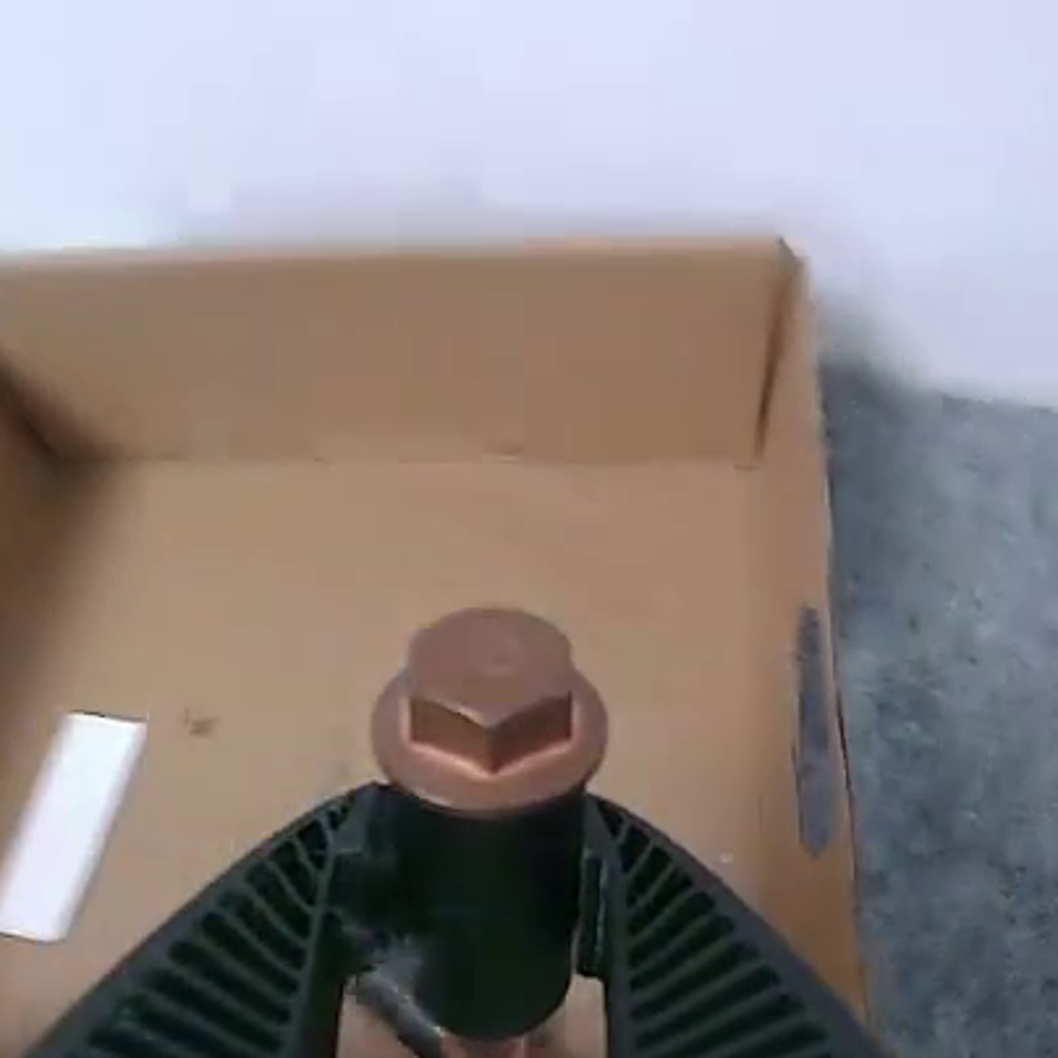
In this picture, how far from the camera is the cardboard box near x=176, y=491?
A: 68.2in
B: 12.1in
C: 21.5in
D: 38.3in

B: 12.1in

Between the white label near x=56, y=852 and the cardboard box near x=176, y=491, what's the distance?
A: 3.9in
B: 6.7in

A: 3.9in

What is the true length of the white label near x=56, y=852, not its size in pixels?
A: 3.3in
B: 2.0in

B: 2.0in

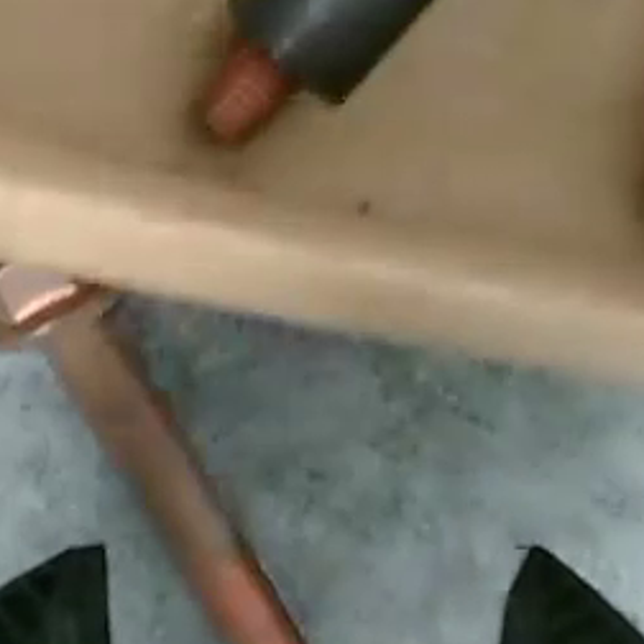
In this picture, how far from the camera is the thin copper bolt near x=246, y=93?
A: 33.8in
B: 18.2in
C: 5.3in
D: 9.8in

C: 5.3in

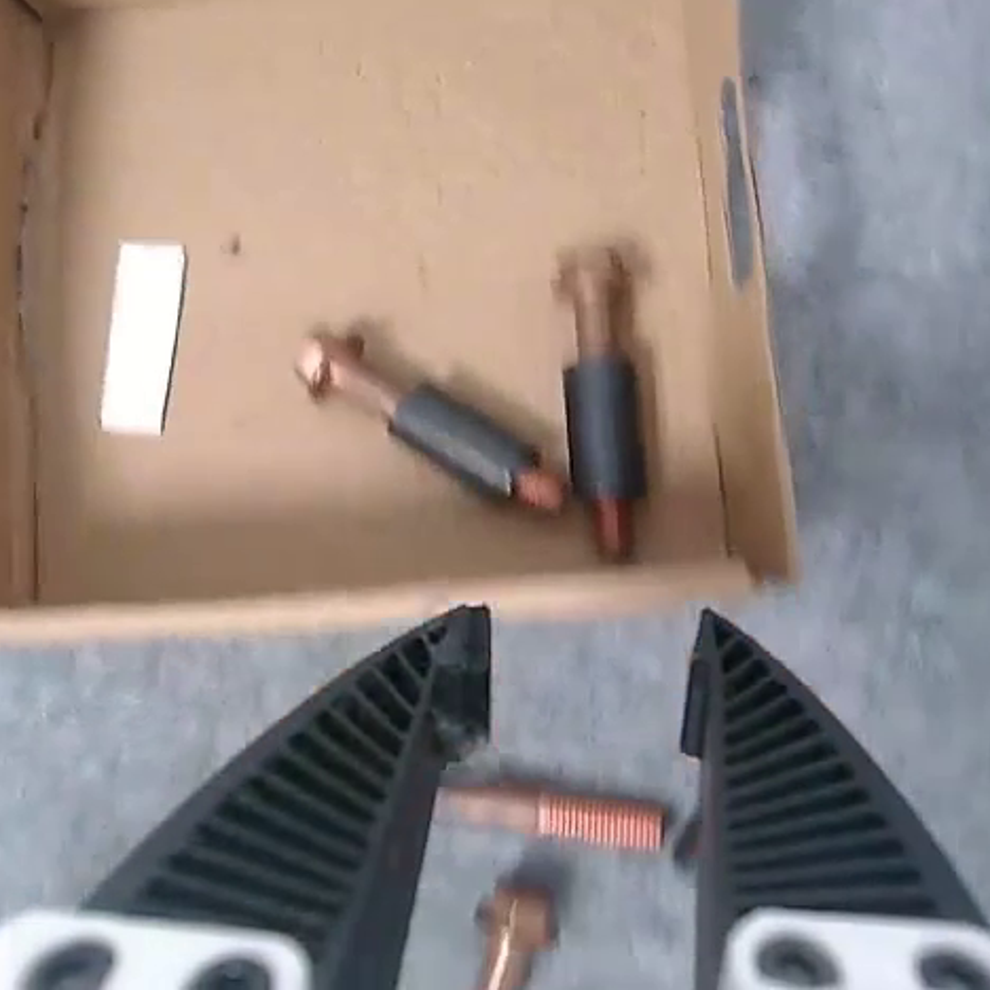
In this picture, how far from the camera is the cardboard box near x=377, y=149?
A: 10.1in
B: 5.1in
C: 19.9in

A: 10.1in

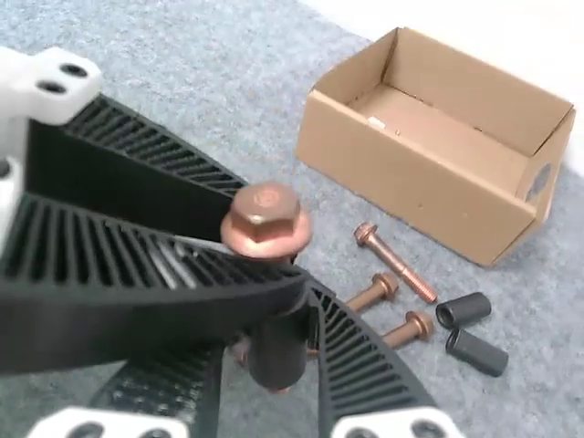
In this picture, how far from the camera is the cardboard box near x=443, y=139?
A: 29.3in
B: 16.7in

B: 16.7in

